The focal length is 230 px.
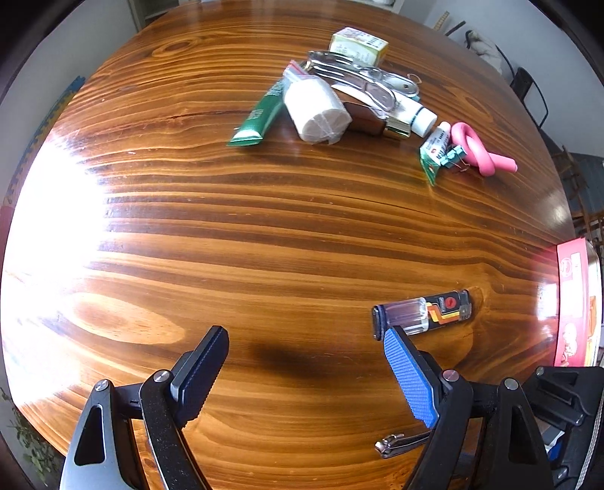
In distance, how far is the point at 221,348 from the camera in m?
0.104

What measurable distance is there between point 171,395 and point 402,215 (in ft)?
0.570

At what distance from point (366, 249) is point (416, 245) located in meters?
0.042

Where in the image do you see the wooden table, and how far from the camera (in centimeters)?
(264, 234), 14.2 centimeters

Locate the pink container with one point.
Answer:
[578,305]

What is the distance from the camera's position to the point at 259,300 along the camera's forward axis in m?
0.135

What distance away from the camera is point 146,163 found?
0.139 meters

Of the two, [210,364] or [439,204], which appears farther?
[439,204]

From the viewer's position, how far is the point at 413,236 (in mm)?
157

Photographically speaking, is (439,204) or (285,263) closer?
(285,263)

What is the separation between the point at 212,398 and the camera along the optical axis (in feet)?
0.392

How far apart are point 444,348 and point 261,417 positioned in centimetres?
14.1

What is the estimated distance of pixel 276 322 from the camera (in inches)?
5.29

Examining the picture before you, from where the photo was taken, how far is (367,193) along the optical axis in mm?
158

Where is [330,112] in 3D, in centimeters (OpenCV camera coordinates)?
(1.7, -9.7, 12.6)

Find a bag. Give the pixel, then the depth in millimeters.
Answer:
[317,109], 124 millimeters

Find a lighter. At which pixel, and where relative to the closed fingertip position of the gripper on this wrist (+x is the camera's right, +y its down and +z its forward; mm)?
[423,315], offset (77, 0, 4)

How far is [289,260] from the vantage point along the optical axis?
142 mm

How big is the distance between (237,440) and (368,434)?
0.091 meters

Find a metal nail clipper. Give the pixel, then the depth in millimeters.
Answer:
(402,445), 117 millimeters

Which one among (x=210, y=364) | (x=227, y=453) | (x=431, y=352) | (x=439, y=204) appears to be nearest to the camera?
(x=210, y=364)

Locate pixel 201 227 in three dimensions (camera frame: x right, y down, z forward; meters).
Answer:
(-0.067, -0.022, 0.138)
